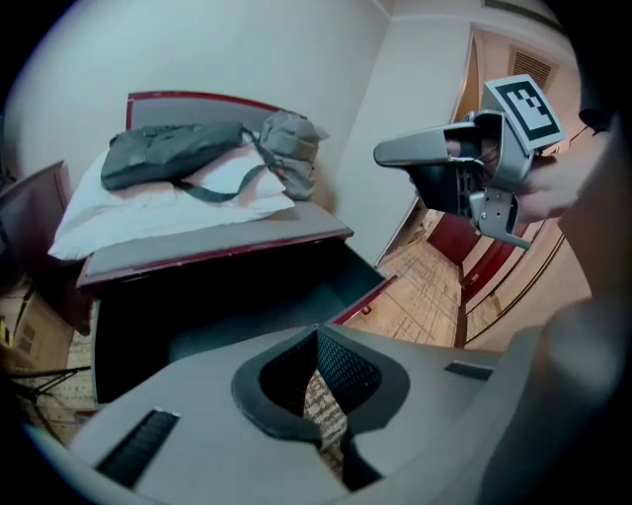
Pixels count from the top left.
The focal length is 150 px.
Q1. What distance separates pixel <327, 169> from the camera? (Unit: cm)
A1. The camera is 109.0 cm from pixel <327, 169>.

Q2. Compare pixel <382, 320> with pixel <390, 267>: which one is closer to the camera?
A2. Pixel <382, 320> is the nearer one.

Q3. Depth order question: does pixel <188, 233> come after pixel <245, 118> going away from the camera? (yes/no)
A3. no

Q4. Is pixel <284, 216> farther from the camera than pixel <405, 285>, or is it the other way around?
A4. Pixel <405, 285> is the more distant one.

Q5. Let me check the distance from pixel <405, 285> to pixel <188, 233>. (Unit: cm)
A5. Estimated: 150.9 cm.

Q6. Roughly how far is pixel <390, 267> from pixel <327, 169> in the actual scene? (Unit: cm)
A6. Just about 108.2 cm.

